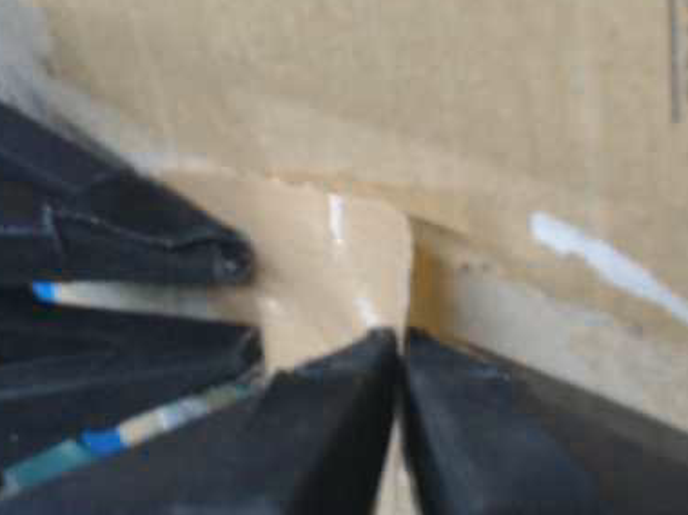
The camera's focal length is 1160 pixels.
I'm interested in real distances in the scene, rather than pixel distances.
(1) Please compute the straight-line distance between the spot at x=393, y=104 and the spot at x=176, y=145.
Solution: 50 mm
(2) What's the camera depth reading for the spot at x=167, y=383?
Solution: 151 mm
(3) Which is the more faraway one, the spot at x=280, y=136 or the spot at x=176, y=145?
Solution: The spot at x=176, y=145
